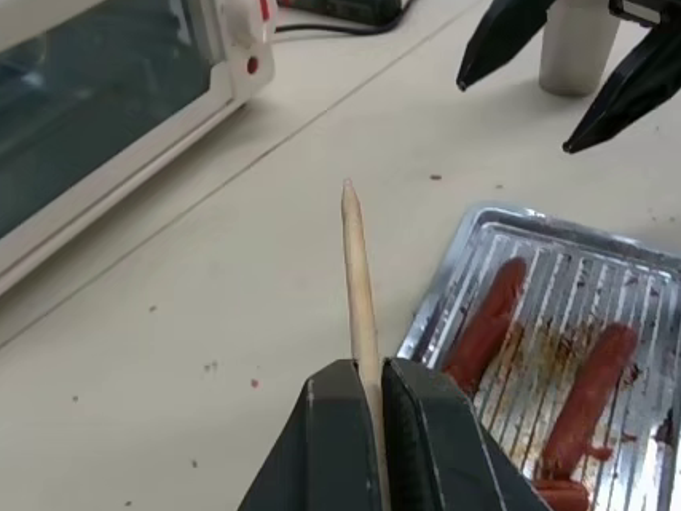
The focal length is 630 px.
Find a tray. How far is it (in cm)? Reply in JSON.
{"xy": [590, 277], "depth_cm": 35.0}
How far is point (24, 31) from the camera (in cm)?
28.2
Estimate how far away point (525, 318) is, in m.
0.330
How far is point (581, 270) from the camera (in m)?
0.354
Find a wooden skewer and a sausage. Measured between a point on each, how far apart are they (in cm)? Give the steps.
Wooden skewer: pixel (356, 267), depth ≈ 13.5 cm
Sausage: pixel (598, 376), depth ≈ 29.1 cm
Gap across the image ≈ 12.6 cm
Depth gap = 29.1 - 13.5 = 15.6 cm
Straight-line distance = √(gap across the image² + depth gap²) = √(12.6² + 15.6²) = 20.1 cm
